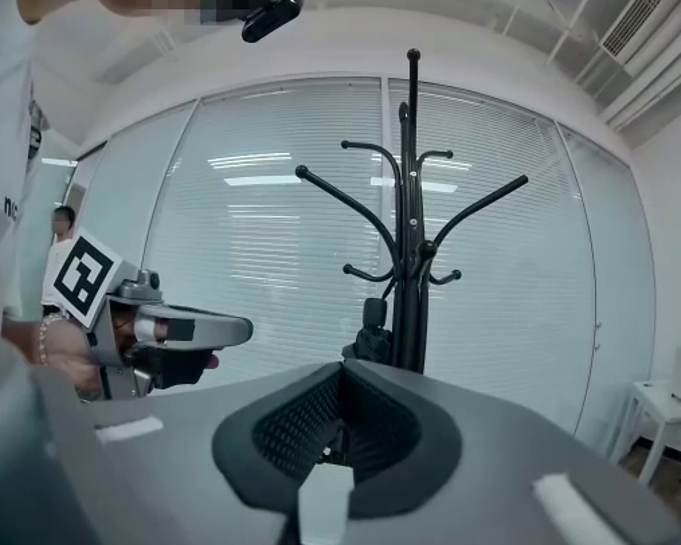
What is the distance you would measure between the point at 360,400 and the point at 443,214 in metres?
0.91

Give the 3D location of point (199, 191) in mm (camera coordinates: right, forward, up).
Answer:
(-763, 924, 430)

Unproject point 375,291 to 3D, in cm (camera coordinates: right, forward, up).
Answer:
(13.7, 78.8, -7.7)

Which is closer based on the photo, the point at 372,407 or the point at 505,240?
the point at 372,407

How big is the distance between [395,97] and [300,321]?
1288 millimetres

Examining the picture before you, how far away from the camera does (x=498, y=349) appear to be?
0.72 meters

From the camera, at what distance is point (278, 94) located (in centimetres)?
98.3

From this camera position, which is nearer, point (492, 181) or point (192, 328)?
point (192, 328)

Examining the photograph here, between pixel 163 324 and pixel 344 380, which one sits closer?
pixel 344 380

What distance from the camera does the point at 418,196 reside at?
36.0 cm

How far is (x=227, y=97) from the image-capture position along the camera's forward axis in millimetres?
1027

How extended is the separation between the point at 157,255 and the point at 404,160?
1247mm

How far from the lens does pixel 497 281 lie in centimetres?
75.4

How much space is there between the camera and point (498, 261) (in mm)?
765

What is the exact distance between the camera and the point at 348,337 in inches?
30.38

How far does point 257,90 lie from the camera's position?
1.01 meters

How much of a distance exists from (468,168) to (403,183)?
756 millimetres
